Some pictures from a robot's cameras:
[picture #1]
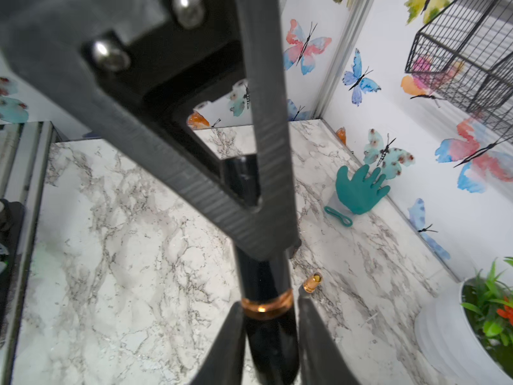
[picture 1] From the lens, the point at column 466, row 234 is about 17.1 in away.
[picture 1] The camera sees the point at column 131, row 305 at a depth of 12.5 in.
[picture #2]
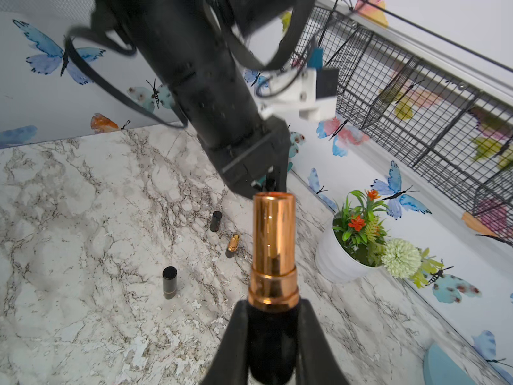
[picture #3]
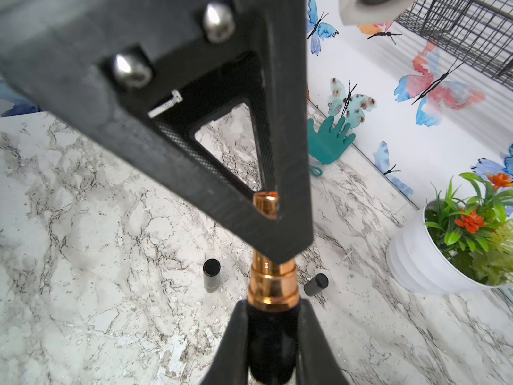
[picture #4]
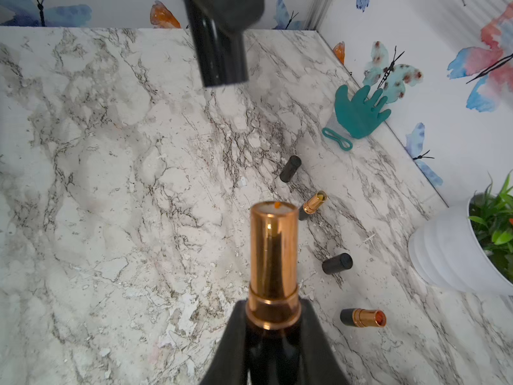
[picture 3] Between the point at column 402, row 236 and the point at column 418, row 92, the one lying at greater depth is the point at column 418, row 92.
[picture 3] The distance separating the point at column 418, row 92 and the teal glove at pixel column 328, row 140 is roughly 7.9 in.
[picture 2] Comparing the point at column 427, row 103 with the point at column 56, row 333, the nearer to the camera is the point at column 56, row 333.
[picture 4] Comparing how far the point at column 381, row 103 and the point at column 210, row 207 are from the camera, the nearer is the point at column 210, row 207.
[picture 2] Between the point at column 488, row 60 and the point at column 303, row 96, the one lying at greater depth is the point at column 488, row 60.
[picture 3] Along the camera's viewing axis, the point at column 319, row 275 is 11.9 in out.
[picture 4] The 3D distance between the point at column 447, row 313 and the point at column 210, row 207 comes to 15.9 in.
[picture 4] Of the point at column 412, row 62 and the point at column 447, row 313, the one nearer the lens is the point at column 447, row 313.
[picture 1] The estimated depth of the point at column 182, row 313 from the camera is 12.6 in.
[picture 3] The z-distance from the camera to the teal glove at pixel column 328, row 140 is 20.9 in.
